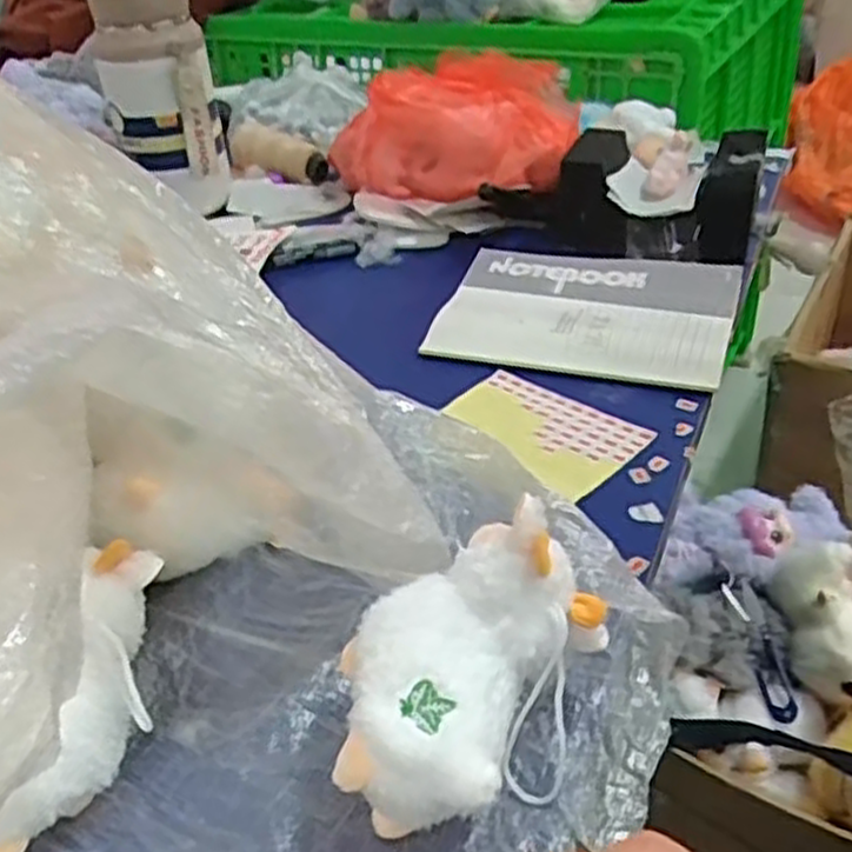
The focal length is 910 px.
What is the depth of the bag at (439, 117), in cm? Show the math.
Endpoints: (339, 133), (579, 132)
Physical span ≈ 22.0 cm
Span in the image = √((579 − 339)² + (133 − 132)²) = 240 px
Distance from the camera = focal length × physical span ÷ span in the image = 910 × 22.0 ÷ 240 = 83.4 cm
